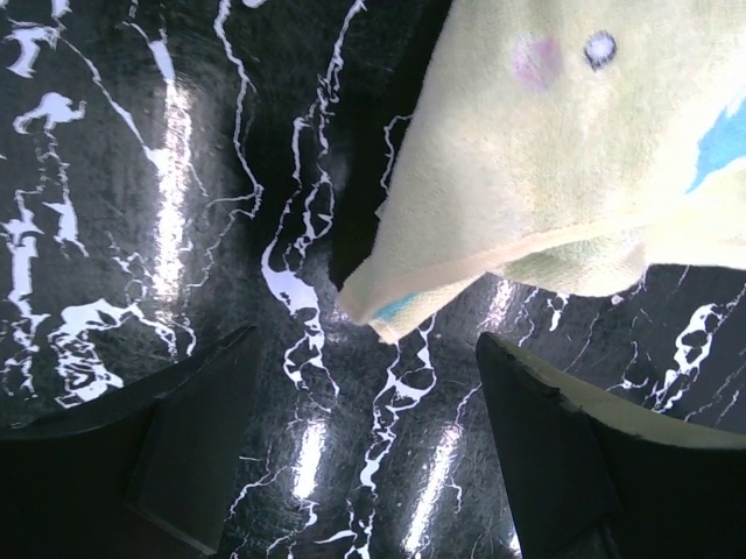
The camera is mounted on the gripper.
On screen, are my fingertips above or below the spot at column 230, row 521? above
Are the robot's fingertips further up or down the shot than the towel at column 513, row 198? down
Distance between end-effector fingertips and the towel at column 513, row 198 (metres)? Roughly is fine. 0.07
